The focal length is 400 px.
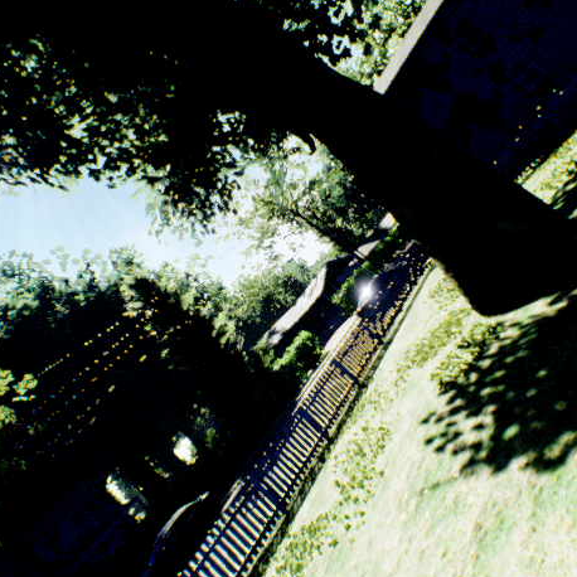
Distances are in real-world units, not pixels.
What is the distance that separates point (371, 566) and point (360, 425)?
17.0ft

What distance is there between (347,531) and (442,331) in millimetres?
5179

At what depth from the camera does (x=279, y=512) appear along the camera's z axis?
11.0 m

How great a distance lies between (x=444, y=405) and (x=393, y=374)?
4366 mm

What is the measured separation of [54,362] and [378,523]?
4683 cm

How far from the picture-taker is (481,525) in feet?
13.9

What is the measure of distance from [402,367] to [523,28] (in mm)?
18165

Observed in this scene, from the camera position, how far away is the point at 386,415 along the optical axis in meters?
9.46

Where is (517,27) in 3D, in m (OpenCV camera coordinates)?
(11.03, -12.63, 18.32)

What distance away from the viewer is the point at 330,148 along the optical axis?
8831 mm

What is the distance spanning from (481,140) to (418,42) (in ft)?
20.5

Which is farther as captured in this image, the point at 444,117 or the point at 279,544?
the point at 444,117

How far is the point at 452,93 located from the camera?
69.1 feet

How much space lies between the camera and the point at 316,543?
7.63m

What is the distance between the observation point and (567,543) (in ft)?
10.7

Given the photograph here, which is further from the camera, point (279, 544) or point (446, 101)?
point (446, 101)

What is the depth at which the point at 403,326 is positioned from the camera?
49.7 ft

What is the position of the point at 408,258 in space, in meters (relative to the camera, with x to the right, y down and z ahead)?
(6.18, -1.58, 20.45)

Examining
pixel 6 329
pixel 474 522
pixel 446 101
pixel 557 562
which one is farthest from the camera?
pixel 6 329

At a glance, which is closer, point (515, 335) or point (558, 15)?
point (515, 335)

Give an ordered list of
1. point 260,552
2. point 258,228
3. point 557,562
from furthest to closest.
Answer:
point 258,228
point 260,552
point 557,562

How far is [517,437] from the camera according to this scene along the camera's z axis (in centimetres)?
473

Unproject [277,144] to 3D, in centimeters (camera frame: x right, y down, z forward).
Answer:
(-53, -743, 2012)
